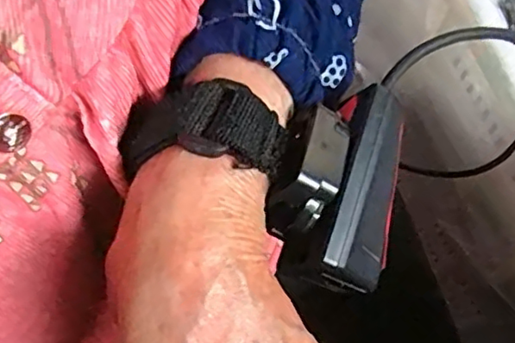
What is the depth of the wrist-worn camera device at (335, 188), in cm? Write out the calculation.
Edges: (368, 85), (341, 290)
Actual size ≈ 6.8 cm
Size in pixels = √((368 - 341)² + (290 - 85)²) = 207 px
Focal length ≈ 580 px
Depth = focal length · actual size / size in pixels = 580 · 6.8 / 207 = 19.1 cm
